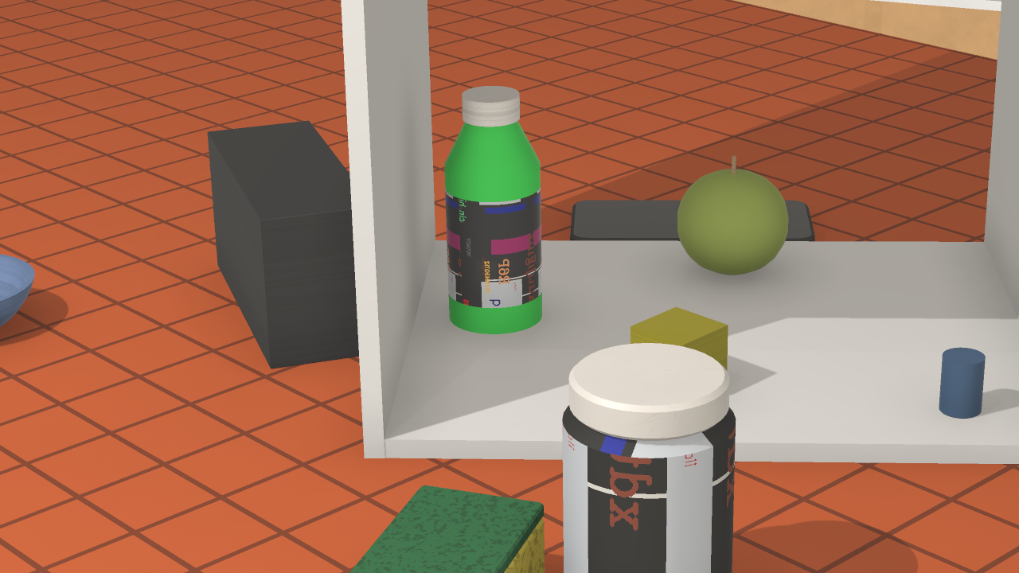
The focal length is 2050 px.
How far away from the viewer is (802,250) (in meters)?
1.19

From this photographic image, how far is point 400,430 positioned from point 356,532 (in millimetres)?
84

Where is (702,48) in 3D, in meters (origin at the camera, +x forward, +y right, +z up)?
(1.633, 0.154, 0.190)

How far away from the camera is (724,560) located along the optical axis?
820 mm

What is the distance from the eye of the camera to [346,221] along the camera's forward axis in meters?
1.05

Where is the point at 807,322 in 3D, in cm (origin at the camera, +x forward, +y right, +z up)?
(109.1, 15.9, -1.9)

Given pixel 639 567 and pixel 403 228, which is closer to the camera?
pixel 639 567

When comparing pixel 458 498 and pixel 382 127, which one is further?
pixel 382 127

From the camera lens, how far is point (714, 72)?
61.70 inches

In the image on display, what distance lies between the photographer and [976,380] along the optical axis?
0.97 metres

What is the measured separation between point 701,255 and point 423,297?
0.16 metres

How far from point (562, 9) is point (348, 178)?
2.278 ft

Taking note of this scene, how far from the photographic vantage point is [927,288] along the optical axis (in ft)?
3.71

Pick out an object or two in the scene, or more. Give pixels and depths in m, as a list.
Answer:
- block [286, 239]: 1.049 m
- cap [962, 383]: 0.973 m

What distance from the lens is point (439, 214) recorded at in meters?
1.29

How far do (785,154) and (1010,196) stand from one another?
28.5 centimetres

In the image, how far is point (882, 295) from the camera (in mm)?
1124
